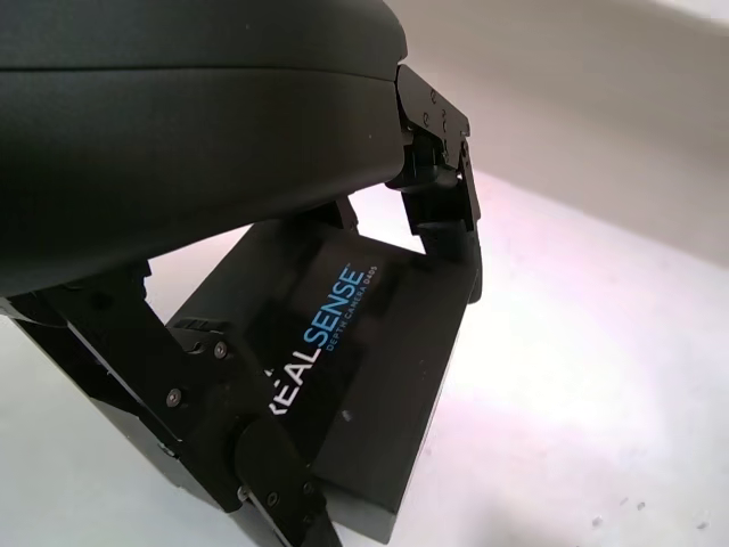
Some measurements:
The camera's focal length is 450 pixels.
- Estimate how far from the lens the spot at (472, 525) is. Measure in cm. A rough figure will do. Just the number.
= 19
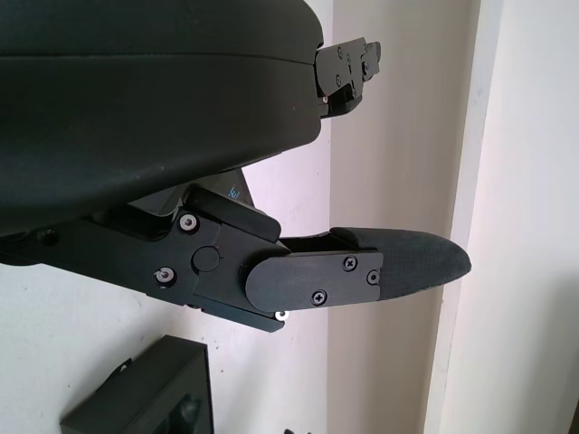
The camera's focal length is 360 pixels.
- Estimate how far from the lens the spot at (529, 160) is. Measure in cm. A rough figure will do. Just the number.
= 48
